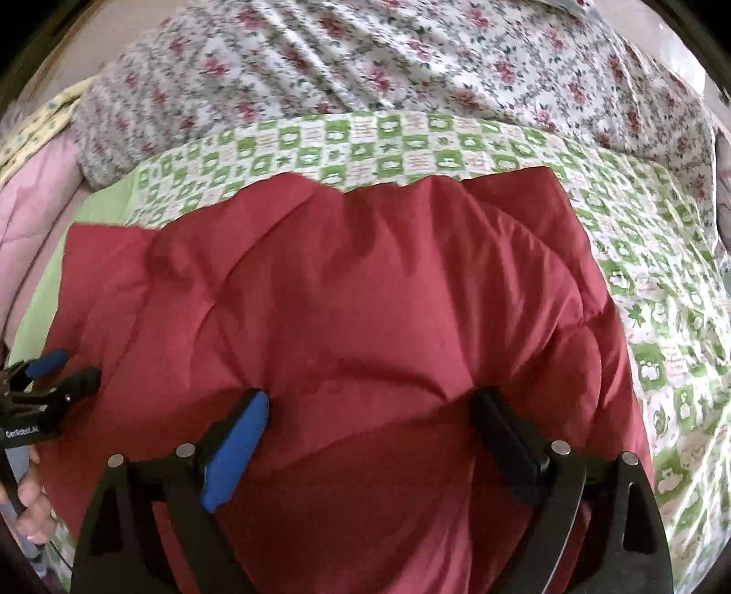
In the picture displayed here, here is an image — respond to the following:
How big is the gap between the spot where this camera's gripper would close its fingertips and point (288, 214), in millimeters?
98

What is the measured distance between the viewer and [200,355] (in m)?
0.110

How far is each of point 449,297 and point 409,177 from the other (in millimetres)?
273

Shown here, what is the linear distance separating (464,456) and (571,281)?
8.7cm

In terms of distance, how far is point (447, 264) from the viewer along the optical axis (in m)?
0.115

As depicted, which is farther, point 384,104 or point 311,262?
point 384,104

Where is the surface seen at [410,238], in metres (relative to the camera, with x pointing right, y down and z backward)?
(0.017, -0.031, -0.115)

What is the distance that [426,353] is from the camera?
102 mm

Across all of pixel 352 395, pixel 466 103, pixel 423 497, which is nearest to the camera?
pixel 423 497

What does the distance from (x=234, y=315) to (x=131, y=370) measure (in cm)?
6.8

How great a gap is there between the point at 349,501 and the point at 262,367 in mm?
62

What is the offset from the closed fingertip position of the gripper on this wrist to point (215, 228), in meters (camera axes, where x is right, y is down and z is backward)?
(-0.085, -0.082, -0.002)

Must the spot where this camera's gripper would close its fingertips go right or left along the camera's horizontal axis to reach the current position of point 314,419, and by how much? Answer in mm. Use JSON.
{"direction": "left", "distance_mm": 22}

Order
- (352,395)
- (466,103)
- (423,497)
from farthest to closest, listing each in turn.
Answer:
(466,103), (352,395), (423,497)

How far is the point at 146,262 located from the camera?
13.5 centimetres

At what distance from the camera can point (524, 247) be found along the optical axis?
0.109 m

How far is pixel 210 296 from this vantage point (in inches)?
4.83

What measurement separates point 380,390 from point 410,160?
13.37 inches

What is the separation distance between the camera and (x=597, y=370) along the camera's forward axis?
84 mm

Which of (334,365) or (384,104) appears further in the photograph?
(384,104)

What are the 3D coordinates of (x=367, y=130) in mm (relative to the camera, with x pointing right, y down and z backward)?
(-5, -285, -374)

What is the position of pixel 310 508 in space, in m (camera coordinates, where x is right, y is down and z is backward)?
(-0.021, 0.069, -0.080)

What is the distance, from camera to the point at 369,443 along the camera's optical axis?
0.305 feet

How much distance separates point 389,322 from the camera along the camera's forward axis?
0.341 feet

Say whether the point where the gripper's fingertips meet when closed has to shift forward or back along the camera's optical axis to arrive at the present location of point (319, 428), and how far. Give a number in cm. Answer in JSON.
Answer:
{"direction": "back", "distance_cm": 3.4}

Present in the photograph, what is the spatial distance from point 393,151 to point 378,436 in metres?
0.379
